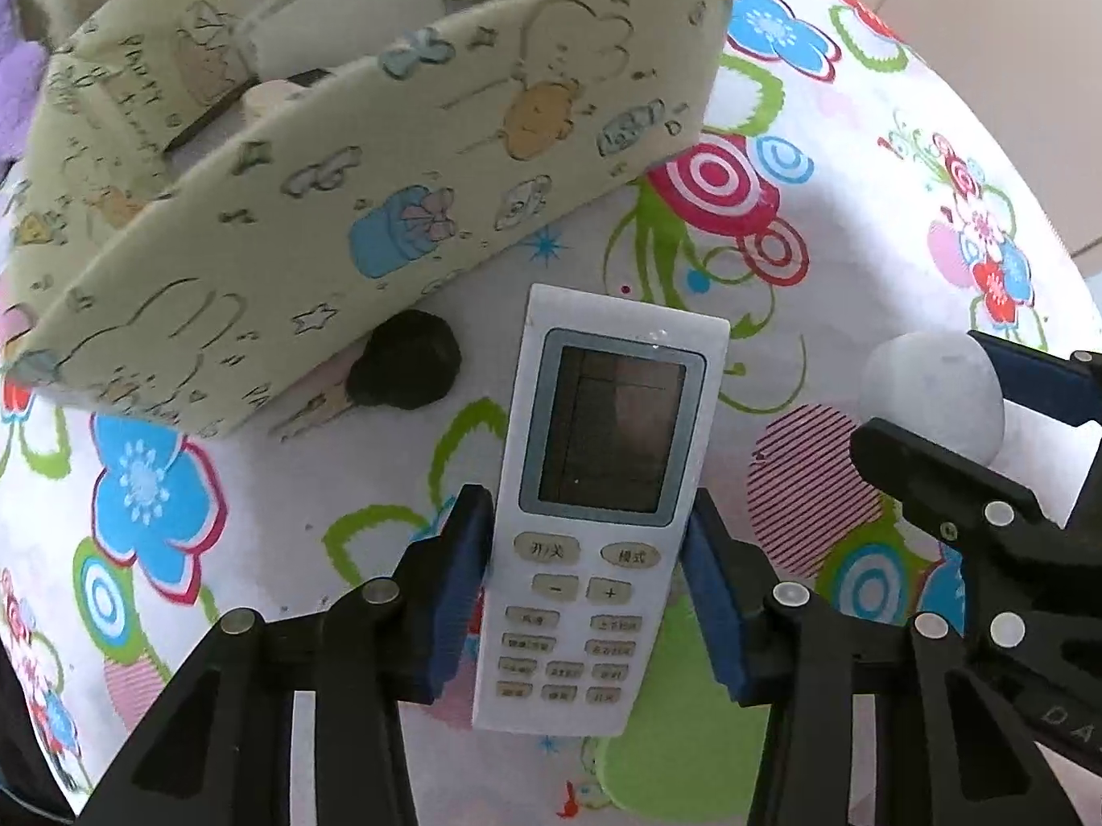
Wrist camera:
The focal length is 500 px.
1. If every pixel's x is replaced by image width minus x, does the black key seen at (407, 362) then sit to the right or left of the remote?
right
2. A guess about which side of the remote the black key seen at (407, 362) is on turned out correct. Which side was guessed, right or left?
left
